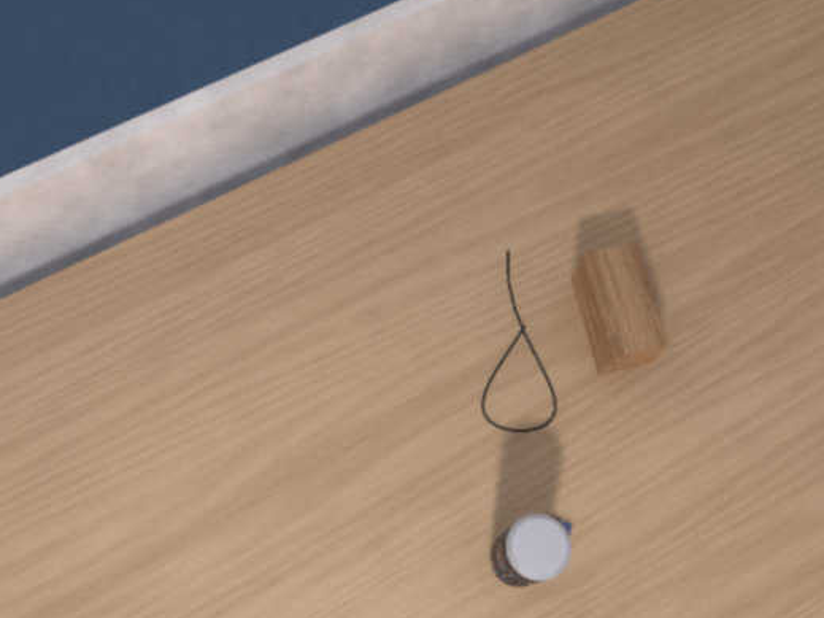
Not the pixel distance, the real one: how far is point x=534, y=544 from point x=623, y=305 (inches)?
10.3
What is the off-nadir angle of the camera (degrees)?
21
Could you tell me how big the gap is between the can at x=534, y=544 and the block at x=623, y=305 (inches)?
6.9
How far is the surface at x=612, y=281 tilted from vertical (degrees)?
90
